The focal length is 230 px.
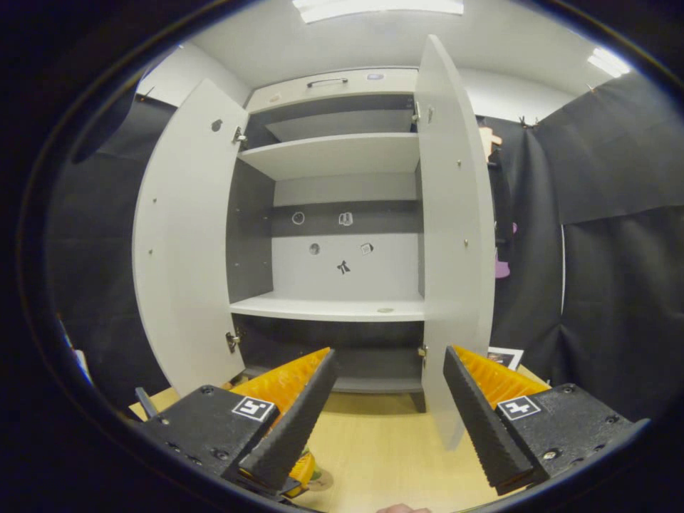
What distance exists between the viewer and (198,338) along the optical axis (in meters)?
0.397

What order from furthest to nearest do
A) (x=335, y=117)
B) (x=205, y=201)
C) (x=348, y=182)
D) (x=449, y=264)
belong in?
(x=348, y=182) > (x=335, y=117) > (x=205, y=201) > (x=449, y=264)

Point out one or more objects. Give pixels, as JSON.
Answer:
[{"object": "cabinet shelves", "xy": [328, 308]}]

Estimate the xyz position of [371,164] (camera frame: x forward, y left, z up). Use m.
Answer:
(0.626, -0.078, 0.309)

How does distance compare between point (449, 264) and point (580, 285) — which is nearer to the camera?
point (449, 264)

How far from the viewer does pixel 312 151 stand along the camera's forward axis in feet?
1.734

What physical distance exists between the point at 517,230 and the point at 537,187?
28.7 centimetres

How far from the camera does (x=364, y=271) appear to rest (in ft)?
2.437

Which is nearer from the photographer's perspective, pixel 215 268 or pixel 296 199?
pixel 215 268

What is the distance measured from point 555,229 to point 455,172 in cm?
97.6

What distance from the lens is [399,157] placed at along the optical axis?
22.02 inches

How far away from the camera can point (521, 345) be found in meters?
0.780

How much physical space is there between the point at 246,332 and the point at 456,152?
67.7cm

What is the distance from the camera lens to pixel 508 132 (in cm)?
78.0

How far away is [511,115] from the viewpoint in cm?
78.6

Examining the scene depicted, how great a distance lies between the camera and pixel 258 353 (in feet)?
2.097

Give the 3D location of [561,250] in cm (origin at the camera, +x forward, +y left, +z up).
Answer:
(68.9, -99.6, 4.2)

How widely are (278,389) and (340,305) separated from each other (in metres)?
0.503
